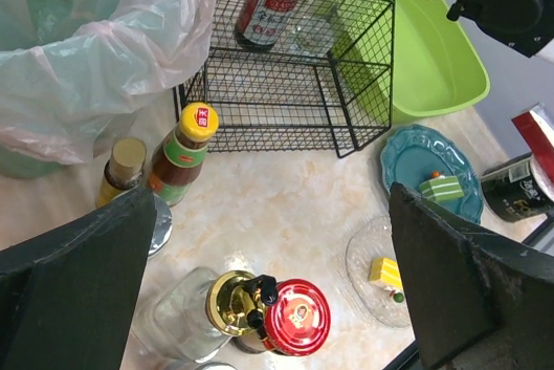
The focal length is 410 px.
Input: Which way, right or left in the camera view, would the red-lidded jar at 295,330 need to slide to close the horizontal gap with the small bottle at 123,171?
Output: left
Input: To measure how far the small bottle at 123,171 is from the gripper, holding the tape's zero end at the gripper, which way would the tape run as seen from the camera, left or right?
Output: left
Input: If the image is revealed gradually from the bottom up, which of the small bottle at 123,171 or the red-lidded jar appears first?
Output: the red-lidded jar
